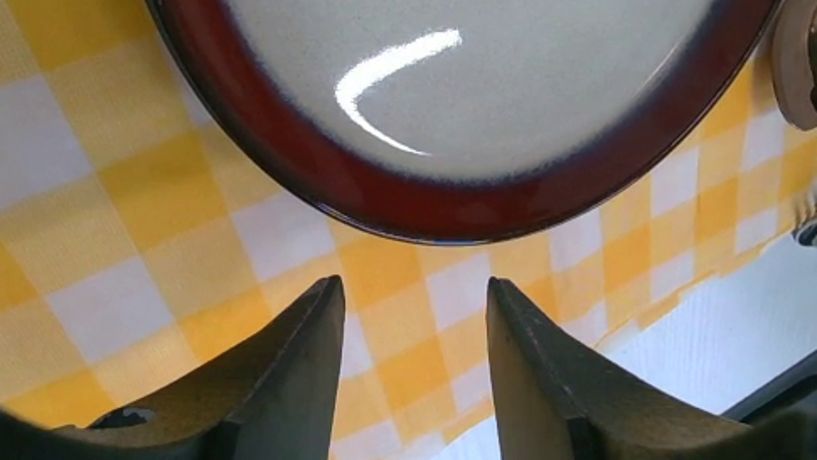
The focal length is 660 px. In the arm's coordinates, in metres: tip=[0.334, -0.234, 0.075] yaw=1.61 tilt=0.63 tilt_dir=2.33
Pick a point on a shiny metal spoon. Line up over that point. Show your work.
Shiny metal spoon: pixel (804, 44)
Going straight down, the gripper lands at: (353, 228)
Gap right in the image ≈ 0.189 m
Gap up in the image ≈ 0.026 m
Image right, in the arm's axes = (cos(yaw), sin(yaw)) = (cos(1.61), sin(1.61)) = (-0.039, 0.999)
Image up, in the arm's axes = (-sin(yaw), cos(yaw)) = (-0.999, -0.039)
Move = gap right · image right + gap up · image up = 0.189 · (-0.039, 0.999) + 0.026 · (-0.999, -0.039) = (-0.033, 0.188) m
New position = tip + move = (0.334, -0.234) + (-0.033, 0.188) = (0.301, -0.046) m
Length of the move = √((-0.033)² + 0.188²) = 0.191 m
Lined up already (within 0.02 m)? 0.191 ≥ 0.02, so no
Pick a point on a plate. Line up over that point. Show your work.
Plate: pixel (455, 16)
Going straight down, the gripper lands at: (353, 228)
Gap right in the image ≈ 0.037 m
Gap up in the image ≈ 0.050 m
Image right, in the arm's axes = (cos(yaw), sin(yaw)) = (cos(1.61), sin(1.61)) = (-0.039, 0.999)
Image up, in the arm's axes = (-sin(yaw), cos(yaw)) = (-0.999, -0.039)
Move = gap right · image right + gap up · image up = 0.037 · (-0.039, 0.999) + 0.050 · (-0.999, -0.039) = (-0.051, 0.035) m
New position = tip + move = (0.334, -0.234) + (-0.051, 0.035) = (0.283, -0.199) m
Length of the move = √((-0.051)² + 0.035²) = 0.062 m
Lined up already (within 0.02 m)? 0.062 ≥ 0.02, so no
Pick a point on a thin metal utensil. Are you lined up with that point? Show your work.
Thin metal utensil: pixel (814, 221)
Going straight down, the gripper lands at: (353, 228)
Gap right in the image ≈ 0.247 m
Gap up in the image ≈ -0.068 m
Image right, in the arm's axes = (cos(yaw), sin(yaw)) = (cos(1.61), sin(1.61)) = (-0.039, 0.999)
Image up, in the arm's axes = (-sin(yaw), cos(yaw)) = (-0.999, -0.039)
Move = gap right · image right + gap up · image up = 0.247 · (-0.039, 0.999) + (-0.068) · (-0.999, -0.039) = (0.058, 0.249) m
New position = tip + move = (0.334, -0.234) + (0.058, 0.249) = (0.392, 0.015) m
Length of the move = √(0.058² + 0.249²) = 0.256 m
Lined up (within 0.02 m)? 0.256 ≥ 0.02, so no
